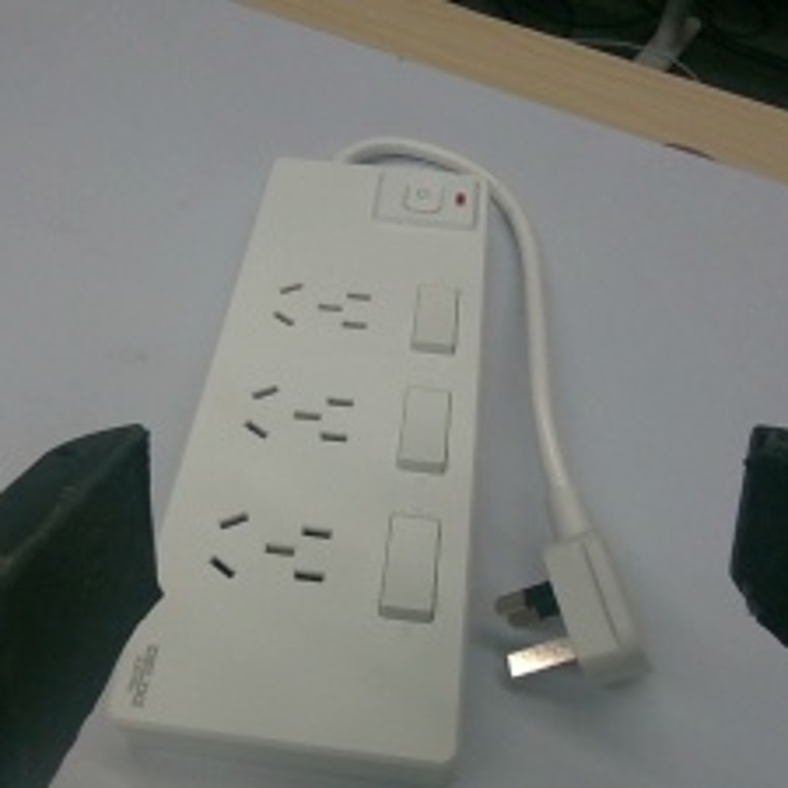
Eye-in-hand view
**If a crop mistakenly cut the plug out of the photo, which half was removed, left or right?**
Right.

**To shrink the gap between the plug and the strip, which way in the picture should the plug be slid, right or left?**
Left.

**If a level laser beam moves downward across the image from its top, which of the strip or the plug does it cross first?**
The strip.

